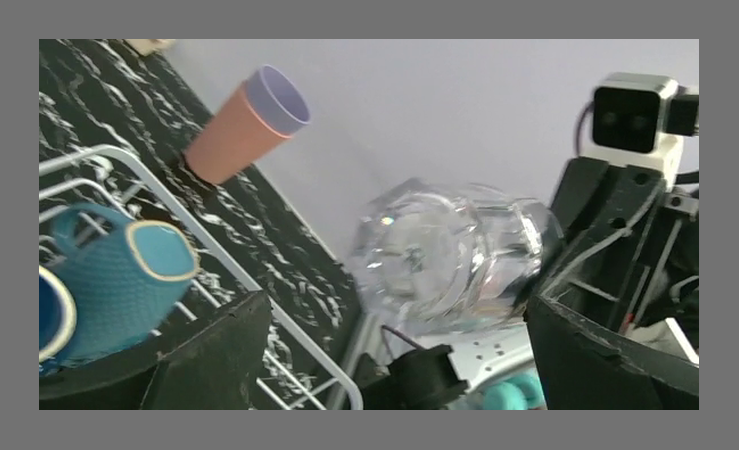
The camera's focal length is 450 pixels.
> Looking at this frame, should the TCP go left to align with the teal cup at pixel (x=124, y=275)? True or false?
true
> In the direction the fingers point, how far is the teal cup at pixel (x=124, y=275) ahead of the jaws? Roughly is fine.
9 cm
